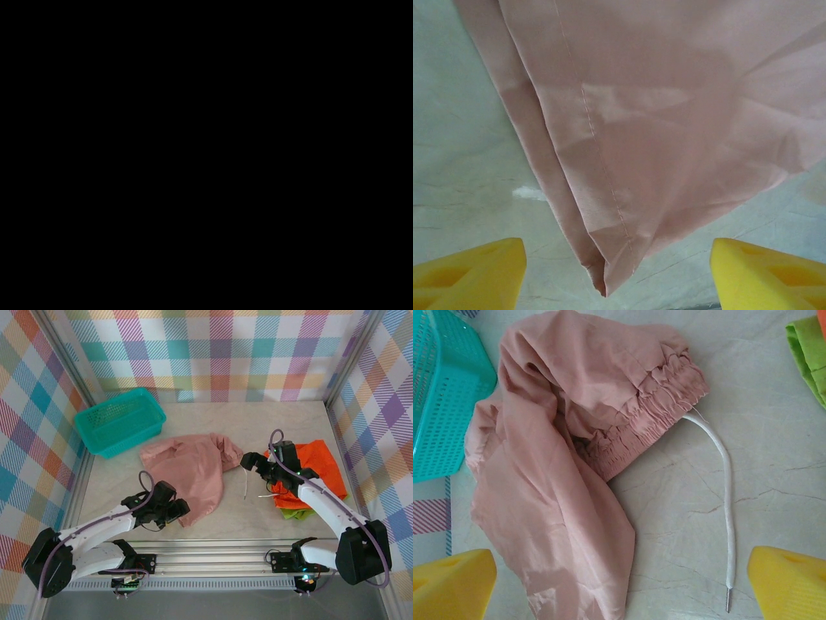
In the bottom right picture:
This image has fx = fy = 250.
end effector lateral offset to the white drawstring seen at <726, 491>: right: 9 cm
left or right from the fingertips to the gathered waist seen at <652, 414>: right
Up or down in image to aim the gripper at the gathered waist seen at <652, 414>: up
